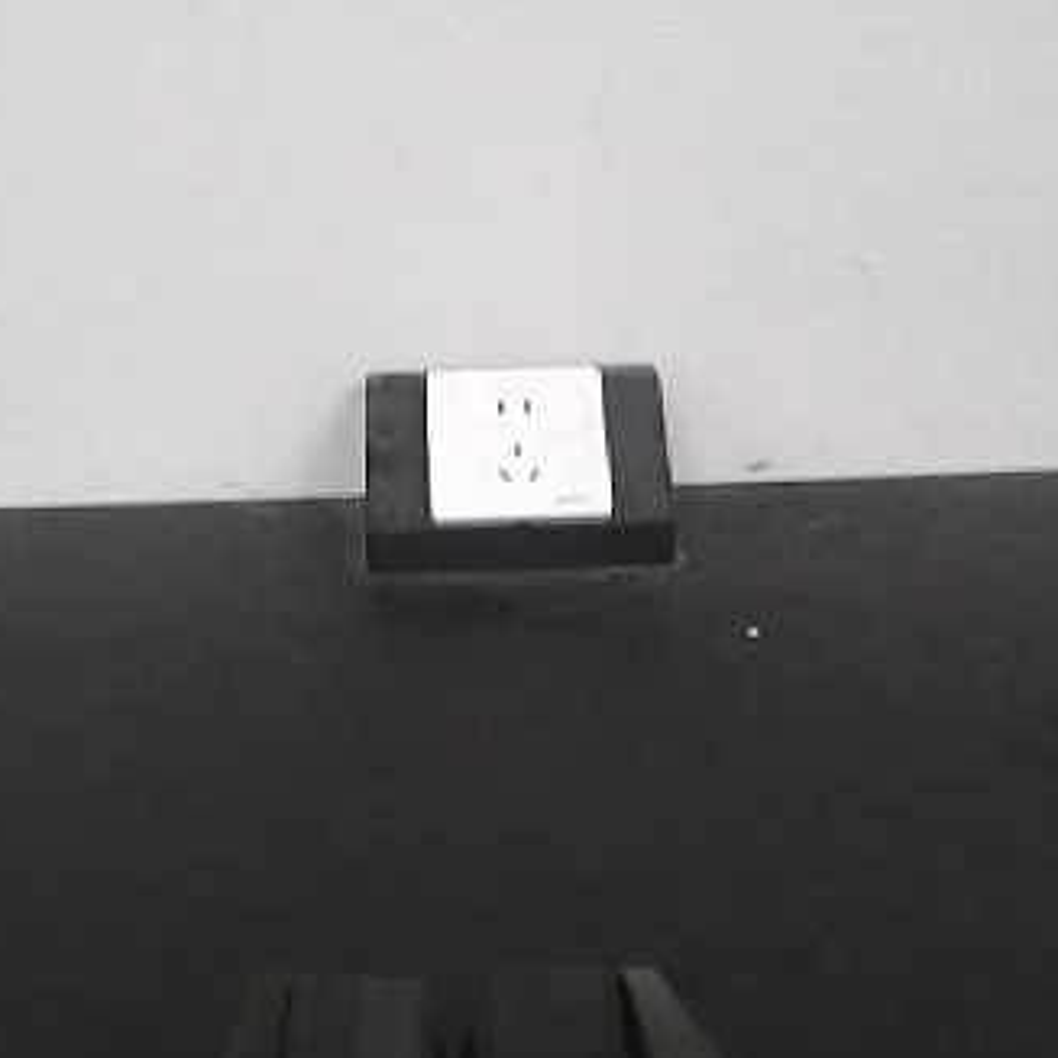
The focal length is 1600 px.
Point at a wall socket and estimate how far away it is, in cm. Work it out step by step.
Position in the image: (516, 438)
Edges: (427, 448), (605, 442)
Size in pixels = √((605 − 427)² + (448 − 442)²) = 178 px
True size ≈ 8.4 cm
Distance = focal length × true size / size in pixels = 1600 × 8.4 / 178 = 75.5 cm
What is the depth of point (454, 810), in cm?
59.4
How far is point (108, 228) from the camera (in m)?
0.750
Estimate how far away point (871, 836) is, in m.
0.576
